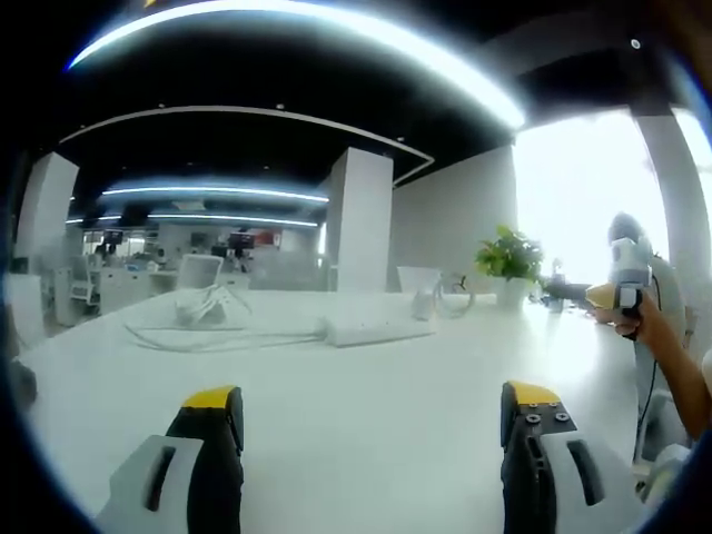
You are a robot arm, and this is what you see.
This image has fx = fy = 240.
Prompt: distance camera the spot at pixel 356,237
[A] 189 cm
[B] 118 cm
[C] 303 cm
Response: [C] 303 cm

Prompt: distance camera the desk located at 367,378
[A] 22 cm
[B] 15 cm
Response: [A] 22 cm

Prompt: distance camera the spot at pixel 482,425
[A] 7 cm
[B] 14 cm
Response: [B] 14 cm

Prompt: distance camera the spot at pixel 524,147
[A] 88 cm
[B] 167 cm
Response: [B] 167 cm

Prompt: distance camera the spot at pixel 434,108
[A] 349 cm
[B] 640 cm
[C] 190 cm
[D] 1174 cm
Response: [C] 190 cm

